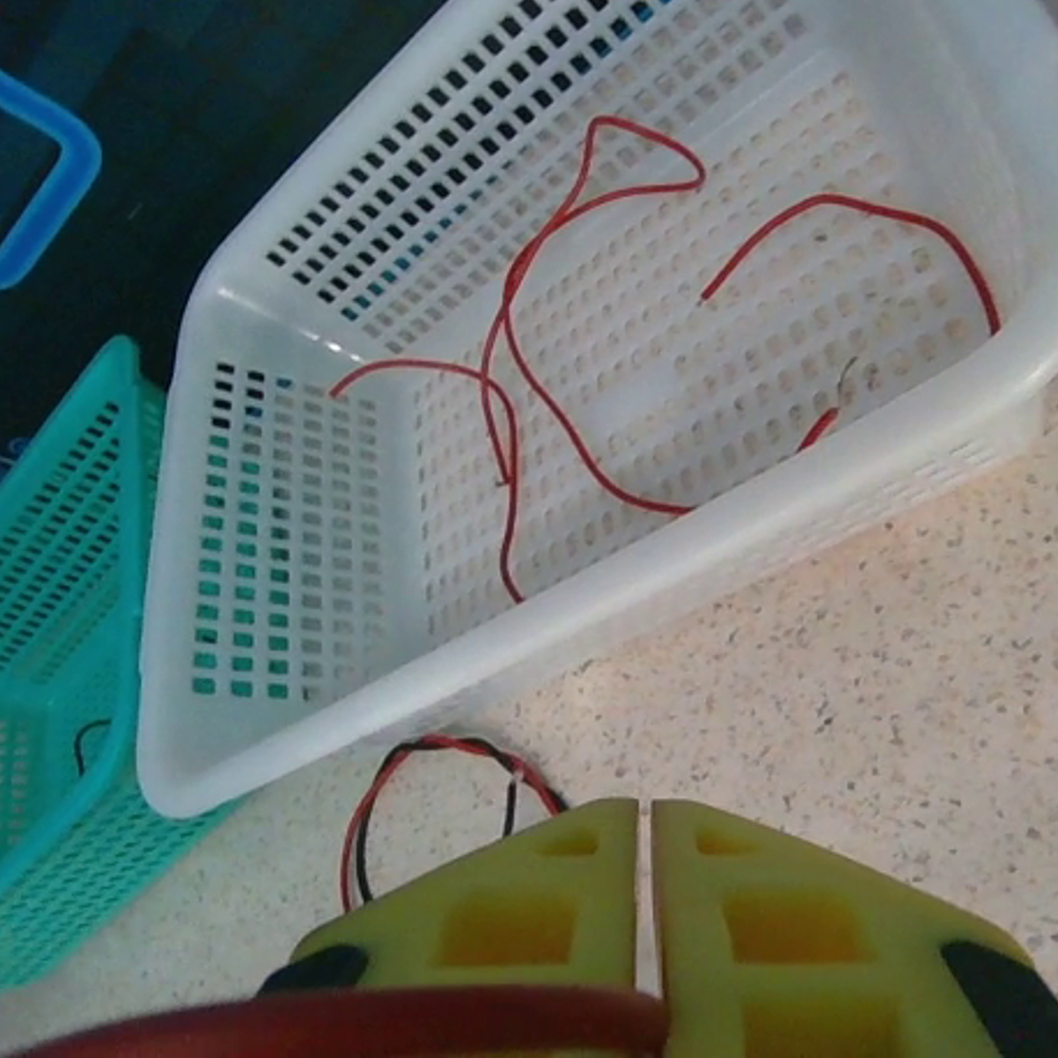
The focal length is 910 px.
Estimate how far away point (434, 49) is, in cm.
35.0
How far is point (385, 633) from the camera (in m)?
0.40
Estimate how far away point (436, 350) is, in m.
0.46
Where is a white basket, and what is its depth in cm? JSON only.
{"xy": [327, 607], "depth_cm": 38.9}
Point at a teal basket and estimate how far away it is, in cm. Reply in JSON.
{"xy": [28, 589], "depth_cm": 57.9}
